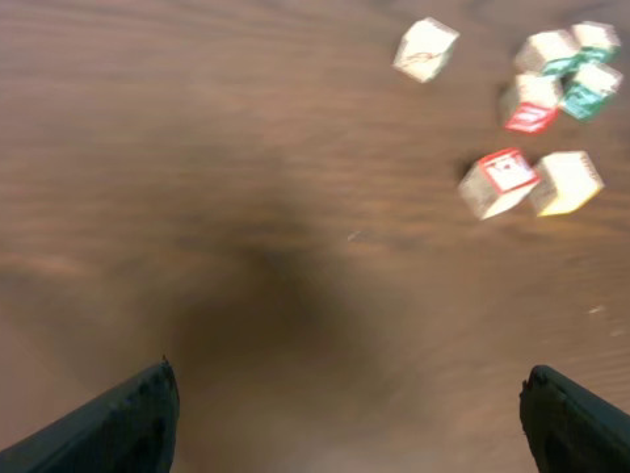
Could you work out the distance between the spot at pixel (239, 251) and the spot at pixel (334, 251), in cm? 5.5 centimetres.
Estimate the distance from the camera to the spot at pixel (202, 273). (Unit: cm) 24.0 centimetres.
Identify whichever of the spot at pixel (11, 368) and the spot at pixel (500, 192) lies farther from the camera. The spot at pixel (500, 192).
